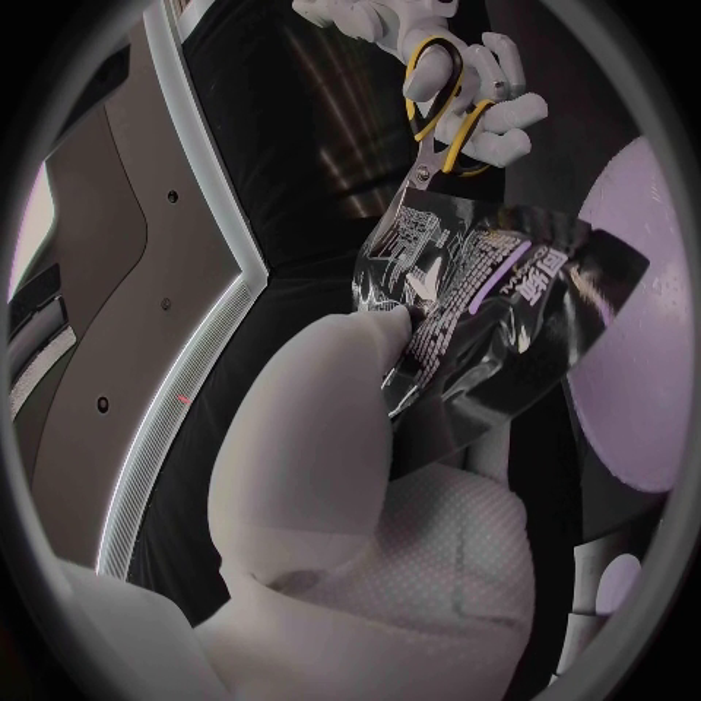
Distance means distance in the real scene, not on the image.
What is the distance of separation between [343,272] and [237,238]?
871 millimetres

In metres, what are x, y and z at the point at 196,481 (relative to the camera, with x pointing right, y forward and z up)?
(-0.786, 0.723, -0.530)

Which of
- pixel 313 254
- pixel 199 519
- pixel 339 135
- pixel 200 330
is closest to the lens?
pixel 199 519

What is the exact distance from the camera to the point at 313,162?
998 mm

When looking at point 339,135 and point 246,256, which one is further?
point 246,256

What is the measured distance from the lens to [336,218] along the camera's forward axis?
48.15 inches

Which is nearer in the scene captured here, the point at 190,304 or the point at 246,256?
the point at 190,304

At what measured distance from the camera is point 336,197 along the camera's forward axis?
113.0cm

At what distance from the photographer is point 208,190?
3.249 feet

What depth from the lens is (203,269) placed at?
1.109 meters

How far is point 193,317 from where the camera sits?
1081 millimetres

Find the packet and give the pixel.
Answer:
(482, 292)

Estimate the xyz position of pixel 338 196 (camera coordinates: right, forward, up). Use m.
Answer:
(-0.095, 1.122, 0.787)

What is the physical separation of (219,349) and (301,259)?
2.779 feet

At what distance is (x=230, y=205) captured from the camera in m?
1.159

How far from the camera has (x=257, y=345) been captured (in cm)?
117.6

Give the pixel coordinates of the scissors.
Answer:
[438, 110]

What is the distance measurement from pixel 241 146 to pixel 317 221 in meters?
0.704

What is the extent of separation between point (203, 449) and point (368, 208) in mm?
1491
